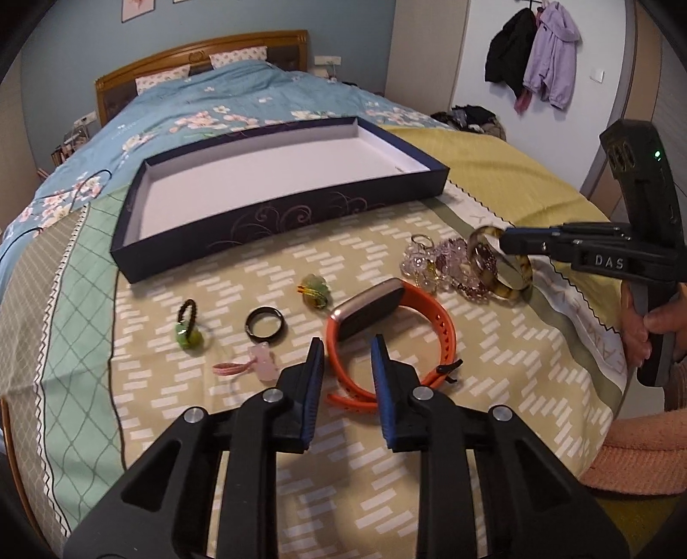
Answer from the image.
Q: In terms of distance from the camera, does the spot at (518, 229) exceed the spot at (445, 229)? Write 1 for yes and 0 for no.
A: 0
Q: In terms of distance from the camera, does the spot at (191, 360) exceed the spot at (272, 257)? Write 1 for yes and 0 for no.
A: 0
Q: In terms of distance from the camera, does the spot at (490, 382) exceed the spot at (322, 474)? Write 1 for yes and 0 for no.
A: 1
